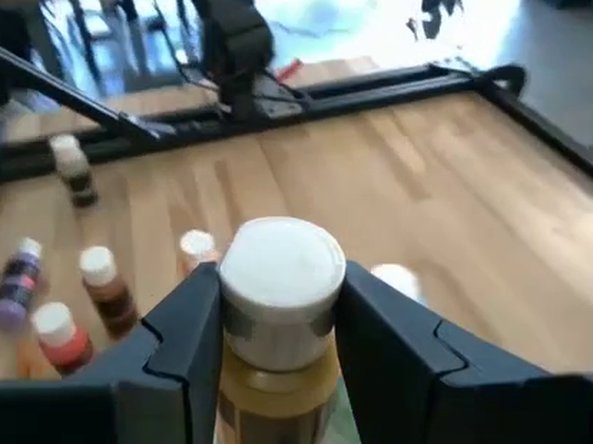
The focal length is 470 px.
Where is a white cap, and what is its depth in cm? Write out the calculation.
Location: (52, 318)
Opposite edges: (46, 304), (61, 345)
Apparent span = √((61 − 46)² + (345 − 304)²) = 44 px
Real span ≈ 3.2 cm
Depth = focal length × real span / apparent span = 470 × 3.2 / 44 = 34.2 cm
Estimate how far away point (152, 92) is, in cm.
78.5
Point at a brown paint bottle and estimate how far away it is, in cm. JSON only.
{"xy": [284, 265], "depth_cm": 9.4}
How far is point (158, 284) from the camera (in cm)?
48.2
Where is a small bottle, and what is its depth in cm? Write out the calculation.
Location: (103, 281)
Opposite edges: (92, 299), (126, 283)
Apparent span = √((126 − 92)² + (299 − 283)²) = 38 px
Real span ≈ 3.0 cm
Depth = focal length × real span / apparent span = 470 × 3.0 / 38 = 37.1 cm
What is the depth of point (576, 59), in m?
2.49
